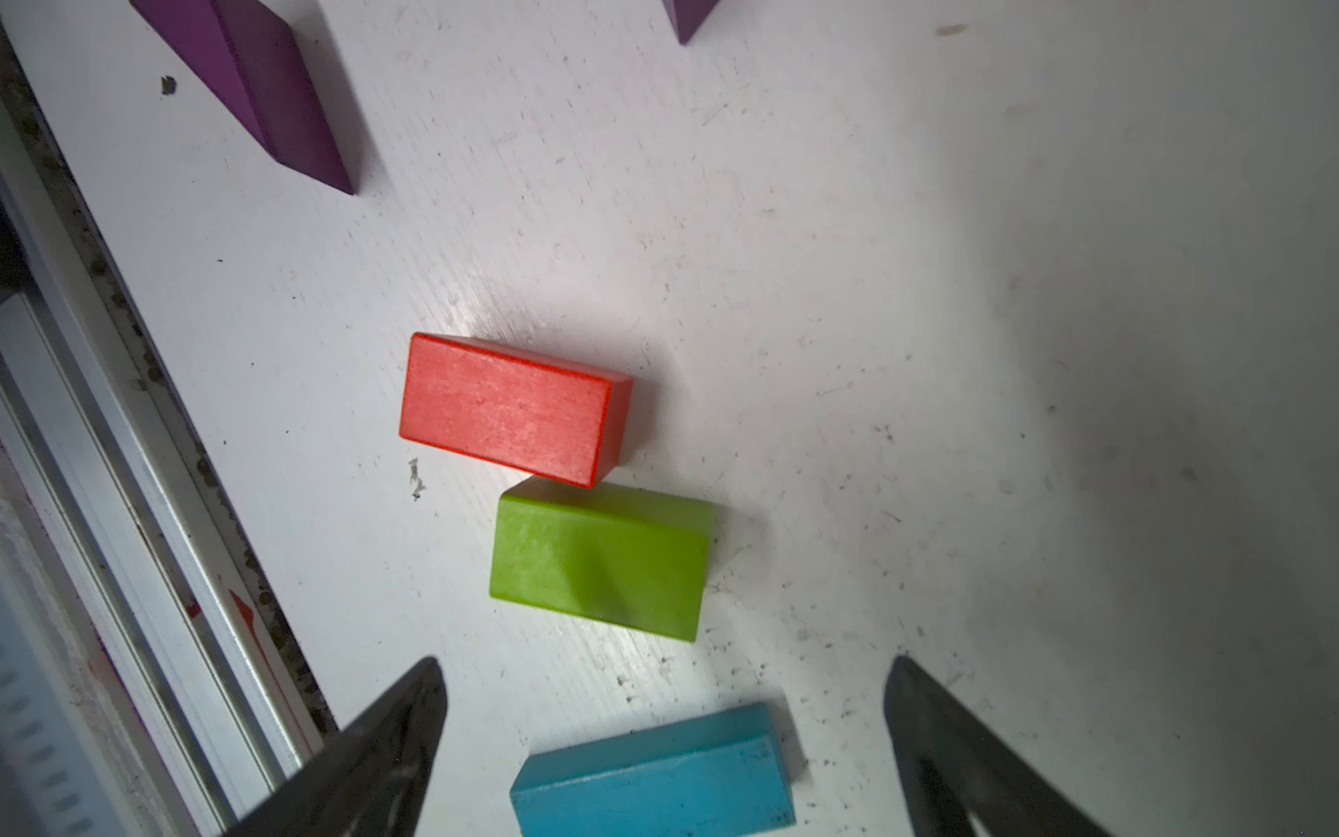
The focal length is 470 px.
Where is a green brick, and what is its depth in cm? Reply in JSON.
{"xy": [597, 553], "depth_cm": 13.2}
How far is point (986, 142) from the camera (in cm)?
13.5
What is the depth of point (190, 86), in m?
0.17
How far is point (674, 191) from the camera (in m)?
0.15
